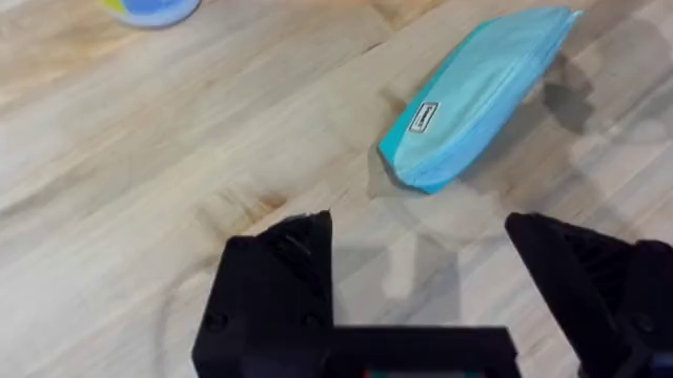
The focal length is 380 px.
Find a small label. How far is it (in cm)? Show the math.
Pixel: (423, 119)
Edge pixels: (414, 133), (431, 101)
Span in the image = sqrt((431 - 414)**2 + (133 - 101)**2) = 36 px
Real span ~ 3.2 cm
Distance from the camera = focal length * real span / span in the image = 380 * 3.2 / 36 = 33.8 cm
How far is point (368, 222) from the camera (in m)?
0.373
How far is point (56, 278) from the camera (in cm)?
32.9
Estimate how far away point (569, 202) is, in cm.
40.4
